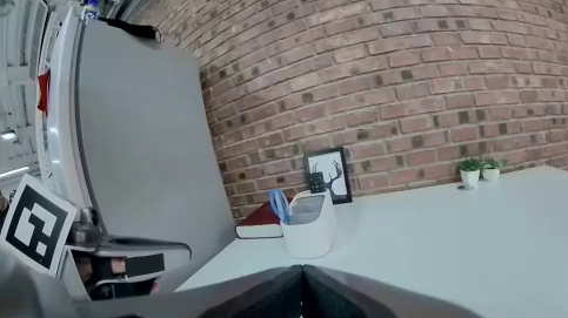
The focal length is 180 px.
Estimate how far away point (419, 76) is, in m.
0.509
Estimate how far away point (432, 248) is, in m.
0.291
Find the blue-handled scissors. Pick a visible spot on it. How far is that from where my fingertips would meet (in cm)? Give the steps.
Where the fingertips would meet: at (293, 262), depth ≈ 10.7 cm
Blue-handled scissors: at (278, 201), depth ≈ 38.6 cm
Forward = object depth - fingertip depth = 38.6 - 10.7 = 27.9 cm
Right of the fingertips ≈ -5.0 cm
Down from the fingertips ≈ -0.4 cm
Total distance = √(forward² + right² + down²) = √(27.9² + (-5.0)² + (-0.4)²) = 28.3 cm
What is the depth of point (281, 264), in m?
0.369
